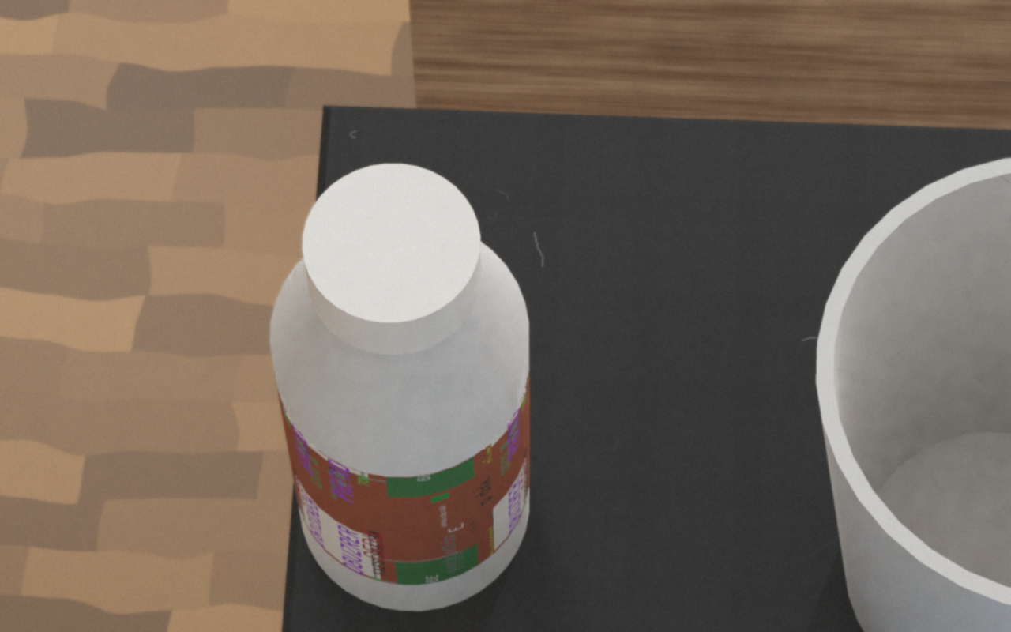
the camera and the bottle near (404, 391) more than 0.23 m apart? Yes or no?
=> yes
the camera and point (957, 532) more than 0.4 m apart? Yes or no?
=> yes
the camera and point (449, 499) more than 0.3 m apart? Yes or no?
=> yes
